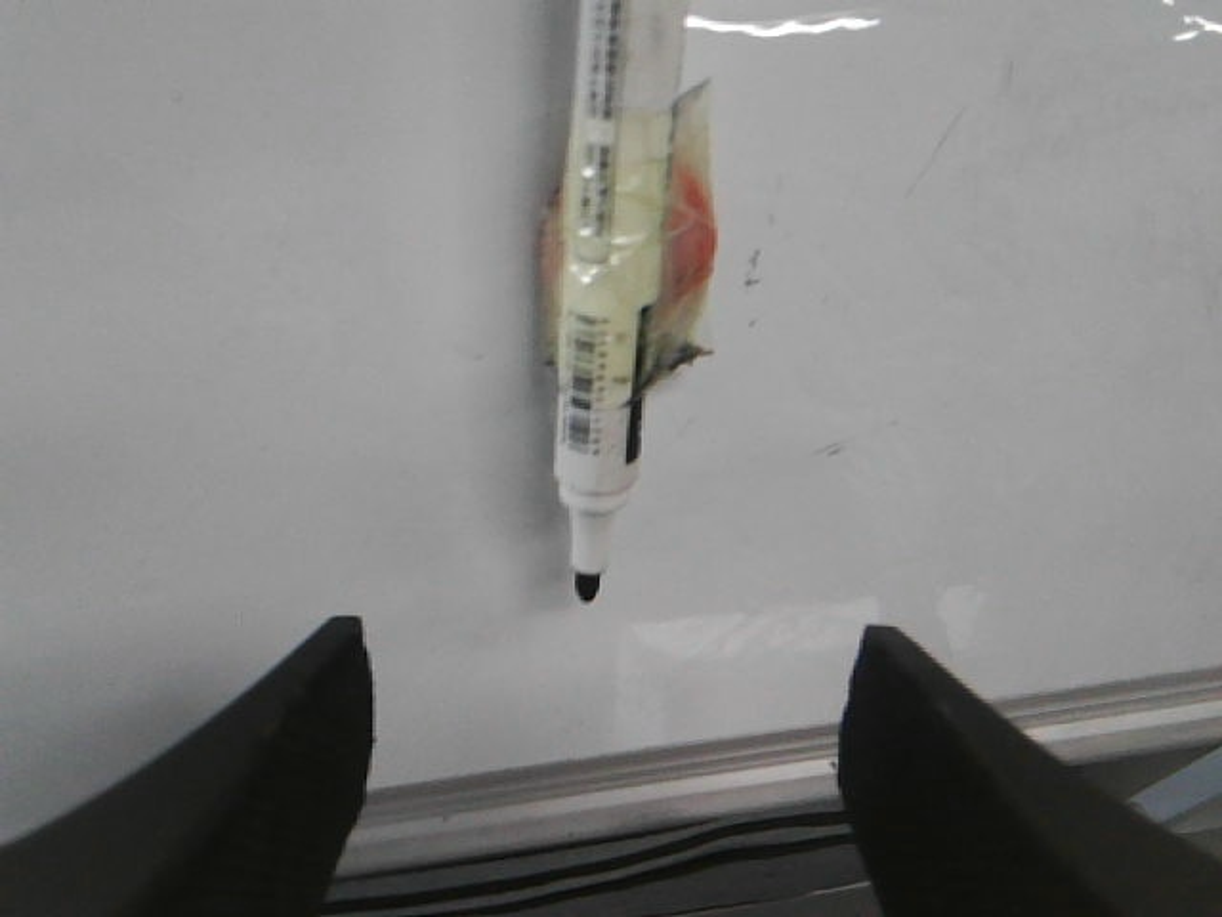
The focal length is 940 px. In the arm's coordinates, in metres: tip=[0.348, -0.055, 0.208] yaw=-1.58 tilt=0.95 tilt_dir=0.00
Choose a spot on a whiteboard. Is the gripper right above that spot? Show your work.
Whiteboard: pixel (277, 386)
Spot straight below the gripper: (592, 856)
Error right in the image: about -0.059 m
Error up in the image: about 0.060 m
Image right, in the arm's axes = (cos(yaw), sin(yaw)) = (cos(-1.58), sin(-1.58)) = (-0.009, -1.000)
Image up, in the arm's axes = (-sin(yaw), cos(yaw)) = (1.000, -0.009)
Move = error right * image right + error up * image up = -0.059 * (-0.009, -1.000) + 0.060 * (1.000, -0.009) = (0.061, 0.058) m
Goal = tip + move = (0.348, -0.055) + (0.061, 0.058) = (0.409, 0.003) m
Distance to move = sqrt(0.061^2 + 0.058^2) = 0.084 m
Lined up (within 0.02 m)? 0.084 >= 0.02, so no
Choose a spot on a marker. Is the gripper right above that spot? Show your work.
Marker: pixel (631, 39)
Spot straight below the gripper: (592, 856)
Error right in the image: about 0.001 m
Error up in the image: about 0.085 m
Image right, in the arm's axes = (cos(yaw), sin(yaw)) = (cos(-1.58), sin(-1.58)) = (-0.009, -1.000)
Image up, in the arm's axes = (-sin(yaw), cos(yaw)) = (1.000, -0.009)
Move = error right * image right + error up * image up = 0.001 * (-0.009, -1.000) + 0.085 * (1.000, -0.009) = (0.085, -0.002) m
Goal = tip + move = (0.348, -0.055) + (0.085, -0.002) = (0.433, -0.057) m
Distance to move = sqrt(0.085^2 + (-0.002)^2) = 0.085 m
Lined up (within 0.02 m)? 0.085 >= 0.02, so no
